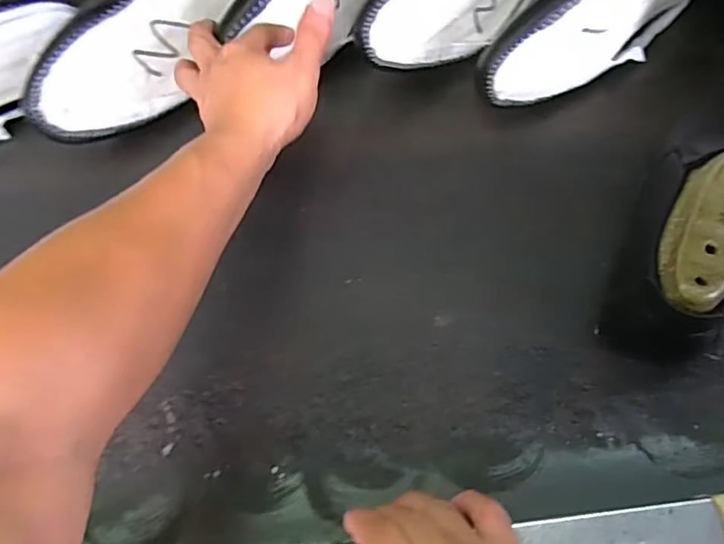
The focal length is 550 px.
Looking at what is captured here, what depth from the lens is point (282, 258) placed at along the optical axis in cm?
44.7

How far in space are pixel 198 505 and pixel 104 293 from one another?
16.8 centimetres

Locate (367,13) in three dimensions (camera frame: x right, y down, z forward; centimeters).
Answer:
(0.7, -20.7, 45.1)

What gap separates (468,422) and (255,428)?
0.146 metres

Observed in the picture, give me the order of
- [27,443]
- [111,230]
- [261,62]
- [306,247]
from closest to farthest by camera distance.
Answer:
[27,443]
[111,230]
[261,62]
[306,247]

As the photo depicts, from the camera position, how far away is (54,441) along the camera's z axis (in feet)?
0.805

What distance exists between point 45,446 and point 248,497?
0.154 metres

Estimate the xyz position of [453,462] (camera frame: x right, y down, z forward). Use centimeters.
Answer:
(6.2, 12.7, 35.6)

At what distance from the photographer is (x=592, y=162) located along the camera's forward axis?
1.412 feet

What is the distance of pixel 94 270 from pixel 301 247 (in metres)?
0.190

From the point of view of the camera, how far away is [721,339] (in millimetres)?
368

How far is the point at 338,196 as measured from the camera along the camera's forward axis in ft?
1.511

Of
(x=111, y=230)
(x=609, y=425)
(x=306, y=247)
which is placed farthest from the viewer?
(x=306, y=247)

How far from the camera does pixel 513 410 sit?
14.43 inches

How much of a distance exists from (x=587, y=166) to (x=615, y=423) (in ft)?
0.670

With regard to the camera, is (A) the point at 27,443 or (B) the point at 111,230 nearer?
(A) the point at 27,443

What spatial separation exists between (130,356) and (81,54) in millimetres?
299

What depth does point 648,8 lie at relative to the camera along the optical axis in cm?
48.3

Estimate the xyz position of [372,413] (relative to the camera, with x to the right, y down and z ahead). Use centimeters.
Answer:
(0.9, 9.9, 38.0)

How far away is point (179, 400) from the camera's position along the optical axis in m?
0.399

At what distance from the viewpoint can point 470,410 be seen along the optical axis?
371 mm

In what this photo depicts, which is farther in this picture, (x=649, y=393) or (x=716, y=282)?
(x=649, y=393)

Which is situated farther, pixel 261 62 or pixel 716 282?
pixel 261 62
